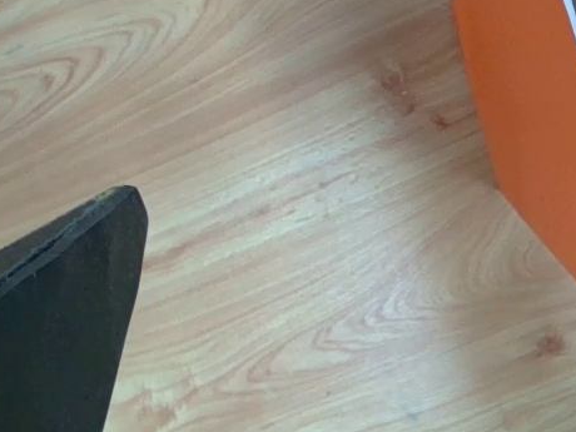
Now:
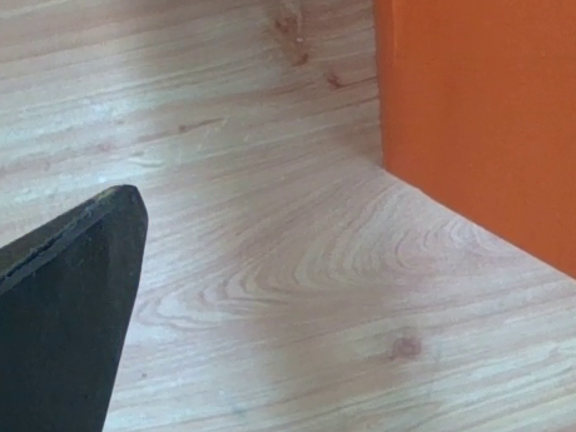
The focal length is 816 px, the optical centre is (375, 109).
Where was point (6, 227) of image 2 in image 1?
[202, 285]
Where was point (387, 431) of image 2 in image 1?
[547, 421]
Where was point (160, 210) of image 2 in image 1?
[316, 256]
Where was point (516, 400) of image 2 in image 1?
out of view
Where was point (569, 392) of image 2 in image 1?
out of view
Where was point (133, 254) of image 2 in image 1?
on the gripper
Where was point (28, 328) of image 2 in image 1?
on the gripper
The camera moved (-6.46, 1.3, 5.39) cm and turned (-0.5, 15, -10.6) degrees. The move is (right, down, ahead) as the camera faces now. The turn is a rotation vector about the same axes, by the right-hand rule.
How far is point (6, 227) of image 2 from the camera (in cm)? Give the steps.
Same point in image 1: (202, 285)
Lens distortion: small
With the camera's turn undone = (202, 285) rotated by (0.5, -15, 10.6) degrees = (-72, 236)
Parallax in x = -72 − 6 = -78 px
Pixels from centre = -72 − 375 = -447 px
Depth = (focal length × move right − pixels from centre × move ahead) ÷ parallax = (816 × (-6.46) − (-447) × 5.39) ÷ (-78) = (-5271.36 − (-2409.33)) ÷ (-78) = -2862.03 ÷ (-78) = 36.7 cm
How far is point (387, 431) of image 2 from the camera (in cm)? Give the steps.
Same point in image 1: (547, 421)
Lens distortion: small
With the camera's turn undone = (547, 421) rotated by (0.5, -15, 10.6) degrees = (273, 416)
Parallax in x = 273 − 387 = -114 px
Pixels from centre = 273 − 375 = -102 px
Depth = (focal length × move right − pixels from centre × move ahead) ÷ parallax = (816 × (-6.46) − (-102) × 5.39) ÷ (-114) = (-5271.36 − (-549.78)) ÷ (-114) = -4721.58 ÷ (-114) = 41.4 cm
